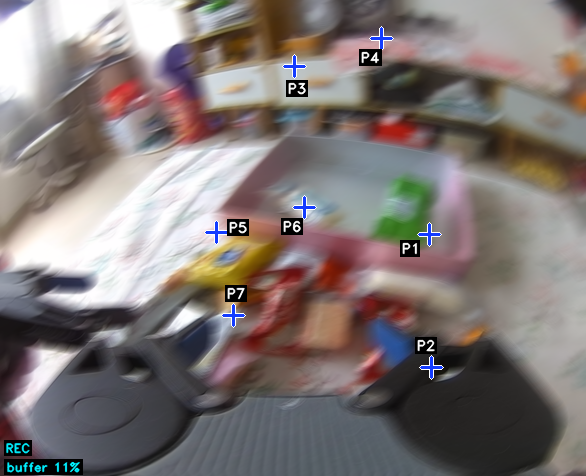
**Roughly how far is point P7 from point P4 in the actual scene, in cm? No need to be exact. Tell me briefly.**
Close to 110 centimetres.

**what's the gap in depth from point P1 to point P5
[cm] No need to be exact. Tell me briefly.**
By about 5 centimetres.

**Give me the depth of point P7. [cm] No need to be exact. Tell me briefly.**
Depth: 21 centimetres.

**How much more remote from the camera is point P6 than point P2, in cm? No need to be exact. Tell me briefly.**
22 centimetres behind.

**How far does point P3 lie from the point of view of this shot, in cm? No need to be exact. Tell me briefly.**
I'd say 90 centimetres.

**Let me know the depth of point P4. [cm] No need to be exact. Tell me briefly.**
Roughly 77 centimetres.

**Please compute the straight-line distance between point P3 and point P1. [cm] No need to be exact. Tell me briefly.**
About 96 centimetres.

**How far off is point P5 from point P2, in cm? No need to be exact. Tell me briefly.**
roughly 29 centimetres

